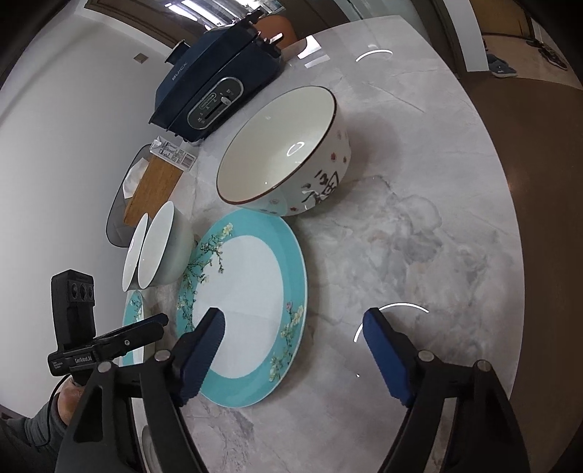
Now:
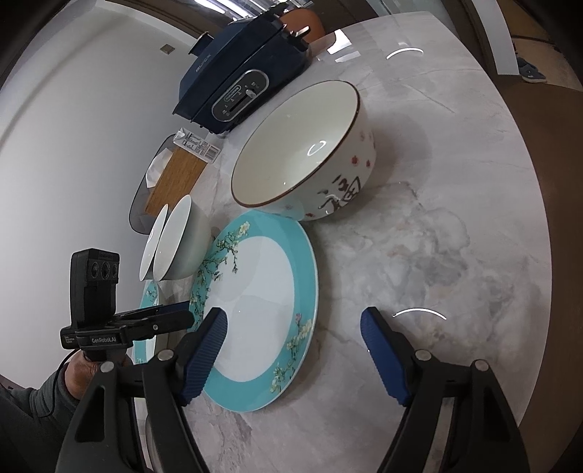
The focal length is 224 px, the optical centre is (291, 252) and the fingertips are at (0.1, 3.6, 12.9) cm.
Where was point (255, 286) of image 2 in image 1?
[243, 283]
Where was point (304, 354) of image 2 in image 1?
[298, 341]
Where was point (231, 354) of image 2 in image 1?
[226, 352]
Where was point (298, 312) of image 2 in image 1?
[289, 301]
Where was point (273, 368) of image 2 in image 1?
[269, 359]
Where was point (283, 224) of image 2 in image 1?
[268, 220]
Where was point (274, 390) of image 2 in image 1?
[273, 379]
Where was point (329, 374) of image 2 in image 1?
[324, 356]
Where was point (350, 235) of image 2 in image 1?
[331, 227]
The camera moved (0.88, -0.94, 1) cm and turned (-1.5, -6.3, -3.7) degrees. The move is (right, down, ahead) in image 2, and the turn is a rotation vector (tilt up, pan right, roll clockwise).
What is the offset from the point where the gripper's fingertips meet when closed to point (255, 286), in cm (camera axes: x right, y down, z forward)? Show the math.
In image 1: (243, 283)
Lens distortion: small
Corrected for the turn = (243, 283) rotated by (1.5, 6.3, 3.7) degrees = (267, 274)
Shift in x = 267 − 255 = 12 px
Pixels from centre = 267 − 291 = -24 px
Depth = (focal length × move right − pixels from centre × move ahead) / shift = (224 × 0.88 − (-24) × 1) / 12 = (197.12 − (-24)) / 12 = 221.12 / 12 = 18.4 cm
Right of the camera ≈ -3.1 cm
Down from the camera ≈ 2.9 cm
From the fingertips = (right, down, depth) − fingertips = (-3.1, 2.9, 18.4) − (0.1, 3.6, 12.9) = (-3.2, -0.7, 5.5) cm
If I closed now, would that point be between the fingertips? no
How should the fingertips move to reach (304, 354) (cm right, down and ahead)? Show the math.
In image 1: (298, 341)
Lens distortion: too large to triangulate
Depth ≈ 12.5 cm
Right of the camera ≈ 0.7 cm
Down from the camera ≈ 6.2 cm
From the fingertips = (right, down, depth) − fingertips = (0.7, 6.2, 12.5) − (0.1, 3.6, 12.9) = (0.6, 2.6, -0.4) cm
If I closed now, would that point be between the fingertips? no
